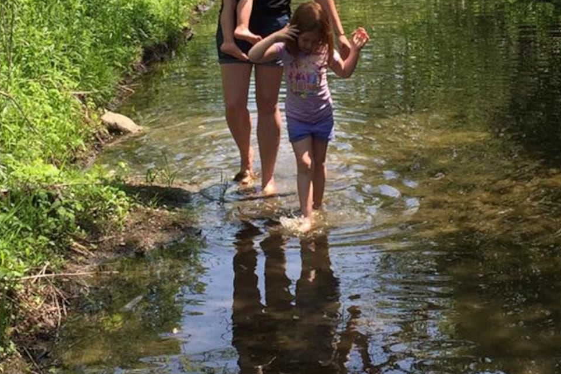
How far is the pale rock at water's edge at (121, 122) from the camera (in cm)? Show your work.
Endpoints: (100, 117), (142, 130)
Physical span ≈ 35.7 cm
Span in the image = √((142 − 100)² + (130 − 117)²) = 44 px
Focal length ≈ 930 px
Distance = focal length × physical span ÷ span in the image = 930 × 35.7 ÷ 44 = 754.6 cm
